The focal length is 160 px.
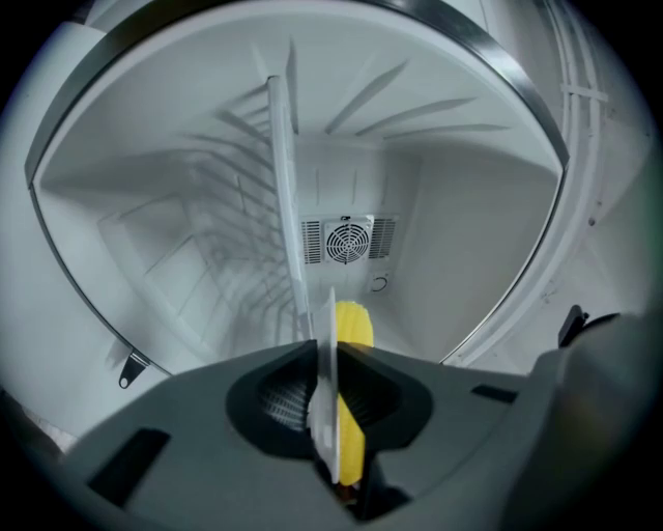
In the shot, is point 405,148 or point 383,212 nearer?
point 405,148

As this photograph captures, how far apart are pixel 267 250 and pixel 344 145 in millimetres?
216

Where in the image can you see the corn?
(355, 331)

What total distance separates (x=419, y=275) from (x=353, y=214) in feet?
0.572

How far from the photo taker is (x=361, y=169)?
22.1cm

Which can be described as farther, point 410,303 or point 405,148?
point 410,303

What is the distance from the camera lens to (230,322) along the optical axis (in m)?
0.281

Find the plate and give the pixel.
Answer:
[323,414]

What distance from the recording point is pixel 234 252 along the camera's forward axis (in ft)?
0.865

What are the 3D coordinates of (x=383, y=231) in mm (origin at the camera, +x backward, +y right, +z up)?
(-293, 104, 66)

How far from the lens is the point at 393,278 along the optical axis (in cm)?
37.1

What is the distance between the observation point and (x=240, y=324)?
0.312 m

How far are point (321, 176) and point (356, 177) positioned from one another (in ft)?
0.184

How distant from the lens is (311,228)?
268 millimetres

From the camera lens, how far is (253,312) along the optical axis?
351mm

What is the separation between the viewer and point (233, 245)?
0.255m

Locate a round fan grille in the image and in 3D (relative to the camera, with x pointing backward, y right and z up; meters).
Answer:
(346, 241), at (-0.278, 0.028, 0.044)

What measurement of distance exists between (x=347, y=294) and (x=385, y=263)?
0.385 feet

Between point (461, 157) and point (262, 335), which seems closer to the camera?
point (461, 157)

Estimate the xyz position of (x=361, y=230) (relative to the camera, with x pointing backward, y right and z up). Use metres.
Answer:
(-0.275, 0.055, 0.063)
